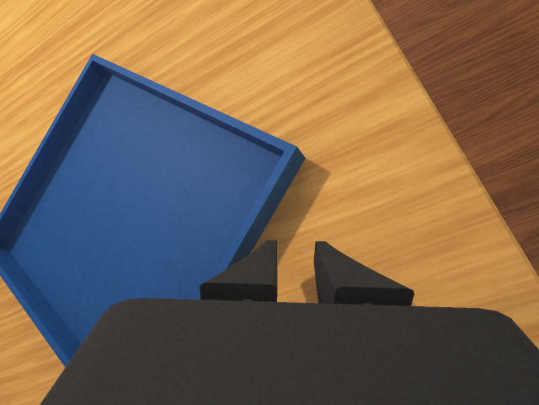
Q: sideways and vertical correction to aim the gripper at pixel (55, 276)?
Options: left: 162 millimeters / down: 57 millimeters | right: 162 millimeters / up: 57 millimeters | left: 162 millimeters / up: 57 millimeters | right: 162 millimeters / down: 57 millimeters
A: left: 162 millimeters / down: 57 millimeters
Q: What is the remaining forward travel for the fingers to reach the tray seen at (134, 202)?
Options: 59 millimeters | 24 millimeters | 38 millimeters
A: 59 millimeters
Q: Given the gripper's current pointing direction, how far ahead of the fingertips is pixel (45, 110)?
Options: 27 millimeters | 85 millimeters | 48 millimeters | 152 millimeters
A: 152 millimeters
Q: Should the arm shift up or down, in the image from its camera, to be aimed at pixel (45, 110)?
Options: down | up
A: up
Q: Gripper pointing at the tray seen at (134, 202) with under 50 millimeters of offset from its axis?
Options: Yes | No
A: No
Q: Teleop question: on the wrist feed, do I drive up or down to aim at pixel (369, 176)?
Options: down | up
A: up
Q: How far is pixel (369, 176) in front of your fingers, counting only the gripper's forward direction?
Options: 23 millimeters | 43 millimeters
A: 23 millimeters
